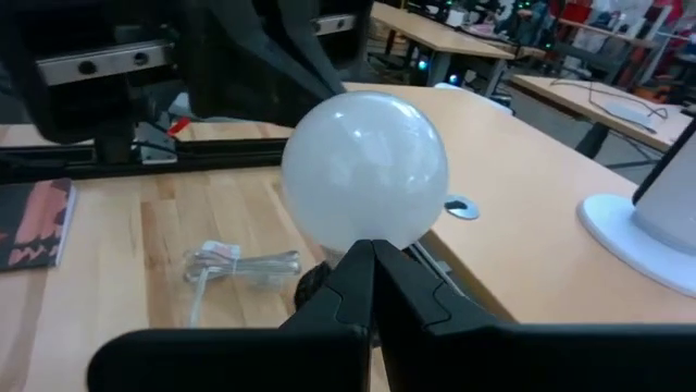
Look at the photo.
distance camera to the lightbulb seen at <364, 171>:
0.116m
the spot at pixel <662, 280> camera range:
0.577m
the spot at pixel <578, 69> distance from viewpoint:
3.676m
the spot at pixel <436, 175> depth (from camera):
0.126m
